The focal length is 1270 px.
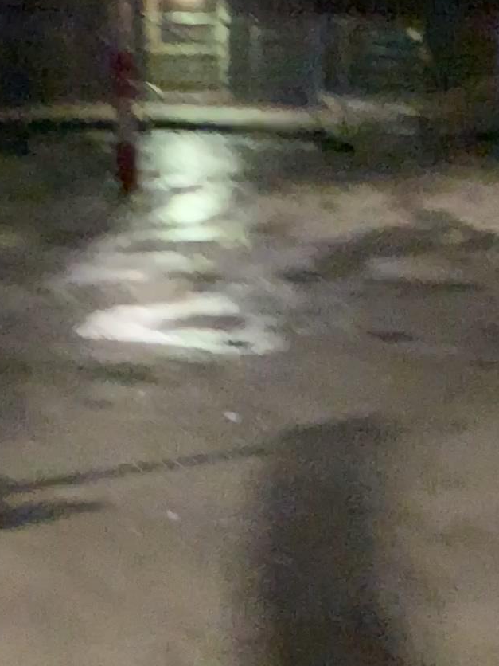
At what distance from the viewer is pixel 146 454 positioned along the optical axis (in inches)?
194

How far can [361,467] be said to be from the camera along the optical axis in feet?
15.7

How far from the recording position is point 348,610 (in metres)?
3.57

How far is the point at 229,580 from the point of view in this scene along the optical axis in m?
3.78

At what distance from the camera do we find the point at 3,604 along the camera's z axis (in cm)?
366

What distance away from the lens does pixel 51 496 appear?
4474 mm
